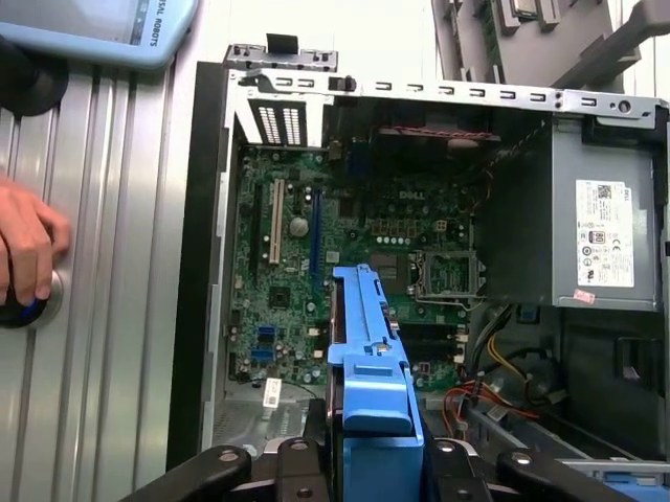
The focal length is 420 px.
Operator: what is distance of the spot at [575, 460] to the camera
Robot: About 0.283 meters.
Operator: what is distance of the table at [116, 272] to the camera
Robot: About 0.433 meters.
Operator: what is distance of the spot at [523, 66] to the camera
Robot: About 0.468 meters.
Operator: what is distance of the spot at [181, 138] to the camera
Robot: About 0.447 meters.
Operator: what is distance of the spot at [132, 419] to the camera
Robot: About 0.423 meters.
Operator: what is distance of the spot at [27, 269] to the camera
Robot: About 0.379 meters.
